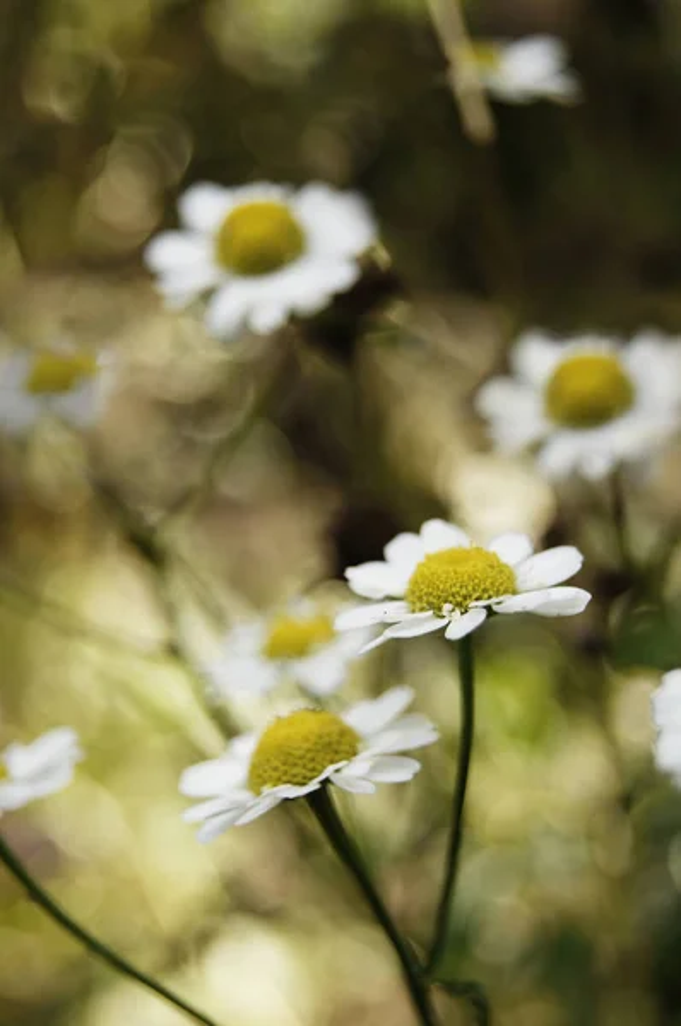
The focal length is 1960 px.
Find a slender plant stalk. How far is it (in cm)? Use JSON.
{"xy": [457, 802], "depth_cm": 15.6}
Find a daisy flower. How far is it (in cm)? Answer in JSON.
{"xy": [307, 760], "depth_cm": 16.2}
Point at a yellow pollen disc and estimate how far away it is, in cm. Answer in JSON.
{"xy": [457, 580], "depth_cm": 16.1}
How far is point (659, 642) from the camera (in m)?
0.197
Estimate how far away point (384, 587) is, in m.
0.168
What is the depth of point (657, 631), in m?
0.200
